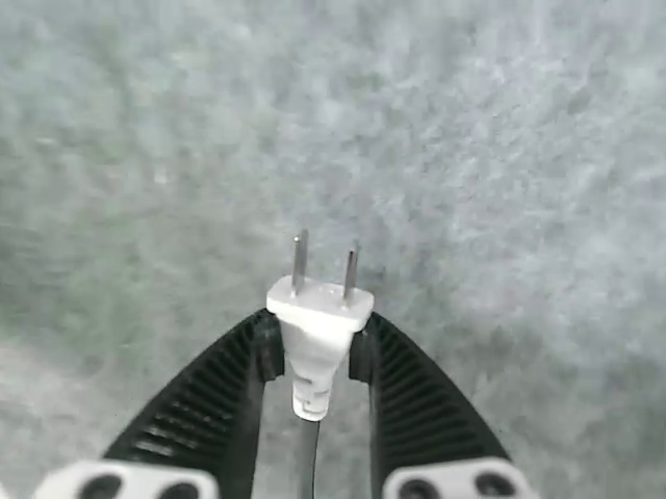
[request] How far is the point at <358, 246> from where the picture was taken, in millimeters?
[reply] 140 millimeters.
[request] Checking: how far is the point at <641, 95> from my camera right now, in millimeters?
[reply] 106 millimeters.
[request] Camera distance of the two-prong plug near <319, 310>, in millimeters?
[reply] 123 millimeters.
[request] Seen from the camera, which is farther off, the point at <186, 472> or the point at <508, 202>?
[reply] The point at <508, 202>.
